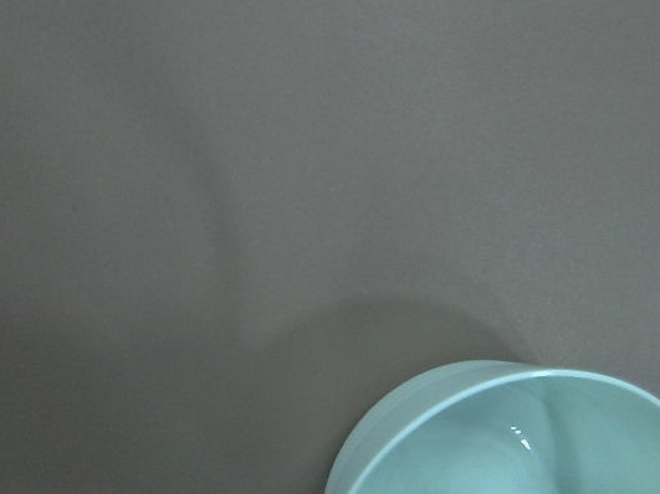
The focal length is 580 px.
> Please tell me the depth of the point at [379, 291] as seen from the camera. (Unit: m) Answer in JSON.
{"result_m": 0.187}
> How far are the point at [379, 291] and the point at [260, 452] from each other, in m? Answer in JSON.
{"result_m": 0.064}
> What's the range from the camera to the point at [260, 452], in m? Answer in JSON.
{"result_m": 0.184}
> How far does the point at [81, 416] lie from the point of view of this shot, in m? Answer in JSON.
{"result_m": 0.171}
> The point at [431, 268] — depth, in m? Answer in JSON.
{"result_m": 0.190}
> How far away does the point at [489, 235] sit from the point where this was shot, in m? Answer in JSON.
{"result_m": 0.193}
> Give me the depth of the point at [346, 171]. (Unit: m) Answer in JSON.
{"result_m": 0.178}
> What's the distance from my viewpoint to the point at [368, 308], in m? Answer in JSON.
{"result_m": 0.187}
